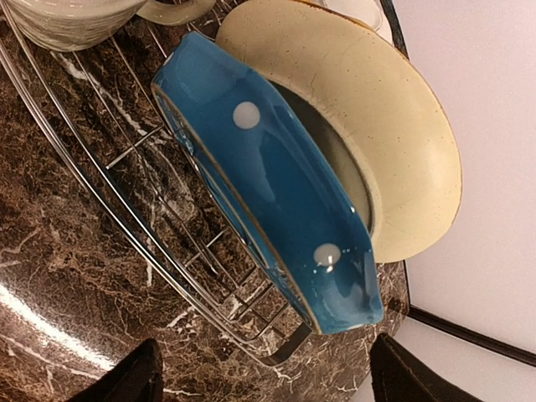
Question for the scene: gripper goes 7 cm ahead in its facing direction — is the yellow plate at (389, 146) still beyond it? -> no
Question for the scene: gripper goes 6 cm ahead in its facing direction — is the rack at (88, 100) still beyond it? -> yes
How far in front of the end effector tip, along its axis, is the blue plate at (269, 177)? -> 13 mm or so.
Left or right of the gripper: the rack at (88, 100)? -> The answer is left.
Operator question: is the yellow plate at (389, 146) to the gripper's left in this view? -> no
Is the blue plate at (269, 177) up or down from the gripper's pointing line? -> In the gripper frame, pointing straight at the blue plate at (269, 177) requires the gripper to move up.
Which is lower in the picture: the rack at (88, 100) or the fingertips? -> The fingertips are lower in the picture.
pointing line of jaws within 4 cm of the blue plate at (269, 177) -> no
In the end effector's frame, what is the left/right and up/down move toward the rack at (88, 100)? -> In gripper coordinates, pointing the fingers straight at the rack at (88, 100) calls for a shift of 137 mm left and 84 mm up.
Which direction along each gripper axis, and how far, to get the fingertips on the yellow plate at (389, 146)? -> Move the gripper 49 mm right, 64 mm up and 44 mm forward.
